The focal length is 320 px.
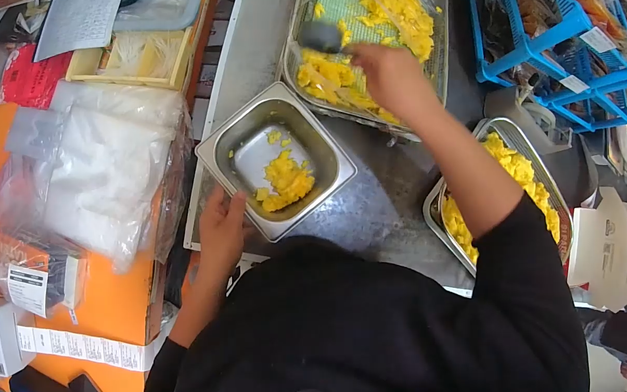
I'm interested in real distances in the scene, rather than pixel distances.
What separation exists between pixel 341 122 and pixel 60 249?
1.819 feet

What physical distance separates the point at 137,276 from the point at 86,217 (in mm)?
147

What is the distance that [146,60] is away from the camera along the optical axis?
0.492 metres

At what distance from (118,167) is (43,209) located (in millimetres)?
192

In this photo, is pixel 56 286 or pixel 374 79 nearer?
pixel 374 79

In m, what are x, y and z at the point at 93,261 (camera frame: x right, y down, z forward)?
(-0.423, 0.122, 0.508)

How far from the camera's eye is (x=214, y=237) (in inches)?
15.01

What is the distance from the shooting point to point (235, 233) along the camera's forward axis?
15.31 inches

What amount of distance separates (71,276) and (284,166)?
17.71 inches

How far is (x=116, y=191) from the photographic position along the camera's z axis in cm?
49.0

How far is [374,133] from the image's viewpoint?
21.41 inches

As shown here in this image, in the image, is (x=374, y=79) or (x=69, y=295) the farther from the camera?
(x=69, y=295)

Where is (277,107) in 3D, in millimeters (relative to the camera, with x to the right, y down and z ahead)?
(-51, -133, 471)

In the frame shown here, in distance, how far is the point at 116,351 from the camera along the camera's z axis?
1.646ft

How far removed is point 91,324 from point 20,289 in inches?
7.03

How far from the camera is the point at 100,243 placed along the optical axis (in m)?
0.463

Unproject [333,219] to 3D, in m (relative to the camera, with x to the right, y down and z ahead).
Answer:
(0.034, 0.040, 0.550)

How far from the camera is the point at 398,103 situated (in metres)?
0.345

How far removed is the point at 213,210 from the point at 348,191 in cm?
24.4

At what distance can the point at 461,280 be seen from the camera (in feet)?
1.884
